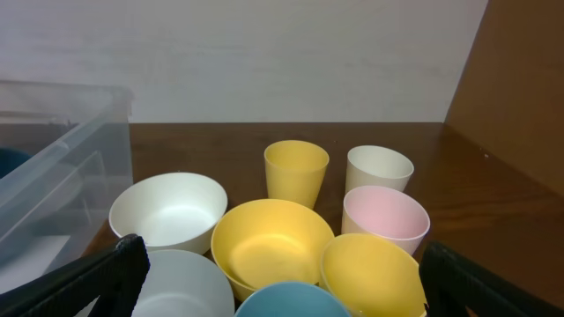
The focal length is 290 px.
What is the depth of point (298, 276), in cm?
29.2
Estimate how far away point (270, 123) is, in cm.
63.0
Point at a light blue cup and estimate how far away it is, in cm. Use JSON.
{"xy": [288, 298], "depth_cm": 19.3}
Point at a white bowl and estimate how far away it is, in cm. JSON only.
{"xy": [169, 210], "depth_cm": 35.6}
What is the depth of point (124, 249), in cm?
9.0
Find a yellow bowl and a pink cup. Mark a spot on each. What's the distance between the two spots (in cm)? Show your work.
Yellow bowl: at (270, 237), depth ≈ 33.3 cm
Pink cup: at (384, 214), depth ≈ 30.6 cm
Offset across the image ≈ 12.7 cm
Depth offset = 33.3 - 30.6 = 2.7 cm
Straight-line distance = √(offset across the image² + depth offset²) = √(12.7² + 2.7²) = 13.0 cm
